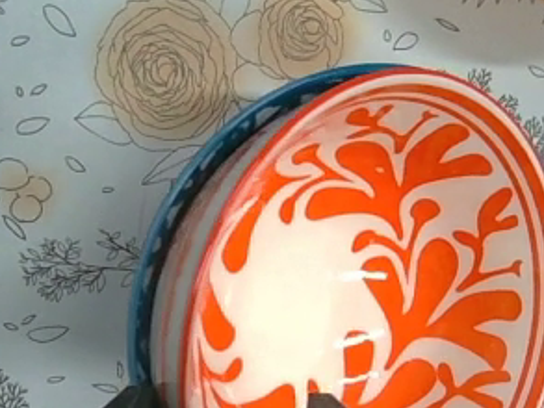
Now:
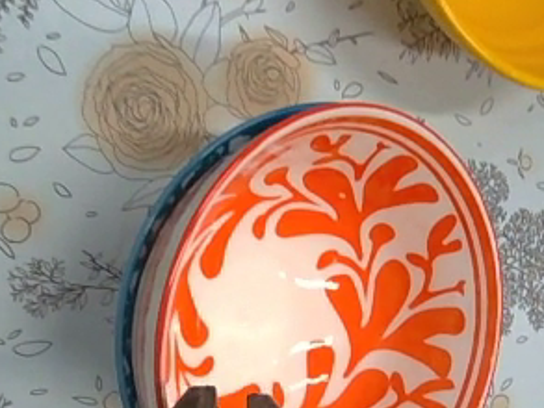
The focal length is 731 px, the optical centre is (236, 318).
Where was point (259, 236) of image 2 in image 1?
[286, 220]
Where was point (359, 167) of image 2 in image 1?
[400, 139]
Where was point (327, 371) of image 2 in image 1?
[367, 366]
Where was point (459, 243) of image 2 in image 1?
[515, 219]
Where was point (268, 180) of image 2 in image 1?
[296, 160]
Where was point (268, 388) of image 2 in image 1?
[303, 387]
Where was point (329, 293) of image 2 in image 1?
[367, 281]
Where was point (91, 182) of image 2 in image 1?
[107, 155]
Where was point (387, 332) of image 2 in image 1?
[431, 319]
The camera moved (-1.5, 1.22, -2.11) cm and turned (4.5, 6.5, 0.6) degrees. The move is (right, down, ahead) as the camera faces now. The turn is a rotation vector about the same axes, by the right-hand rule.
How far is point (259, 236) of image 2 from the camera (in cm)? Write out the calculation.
Match in image 1: (286, 220)
Lens distortion: small
With the camera's turn undone = (286, 220) rotated by (-4.5, -6.5, -0.6) degrees = (202, 278)
Disparity in x = 202 − 259 = -57 px
Pixels from centre = 202 − 236 = -34 px
Depth = (focal length × move right − pixels from centre × move ahead) / disparity = (731 × (-1.5) − (-34) × (-2.11)) / (-57) = (-1096.5 − 71.74) / (-57) = -1168.24 / (-57) = 20.5 cm
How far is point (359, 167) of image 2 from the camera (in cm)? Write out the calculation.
Match in image 1: (400, 139)
Lens distortion: small
With the camera's turn undone = (400, 139) rotated by (-4.5, -6.5, -0.6) degrees = (311, 200)
Disparity in x = 311 − 359 = -48 px
Pixels from centre = 311 − 236 = 75 px
Depth = (focal length × move right − pixels from centre × move ahead) / disparity = (731 × (-1.5) − 75 × (-2.11)) / (-48) = (-1096.5 − (-158.25)) / (-48) = -938.25 / (-48) = 19.5 cm
